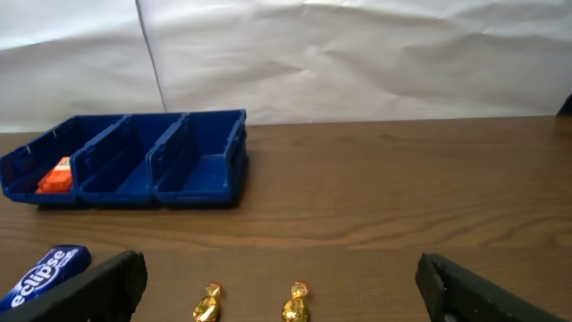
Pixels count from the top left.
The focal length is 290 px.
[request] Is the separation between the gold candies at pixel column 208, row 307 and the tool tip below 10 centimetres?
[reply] Nope.
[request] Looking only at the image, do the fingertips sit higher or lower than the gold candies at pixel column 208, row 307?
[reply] Higher.
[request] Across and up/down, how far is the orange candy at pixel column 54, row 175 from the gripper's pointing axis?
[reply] 31.9 centimetres left, 12.9 centimetres down.
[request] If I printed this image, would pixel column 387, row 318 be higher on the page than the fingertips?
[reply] Nope.
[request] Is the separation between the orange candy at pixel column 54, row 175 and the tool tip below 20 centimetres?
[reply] Nope.
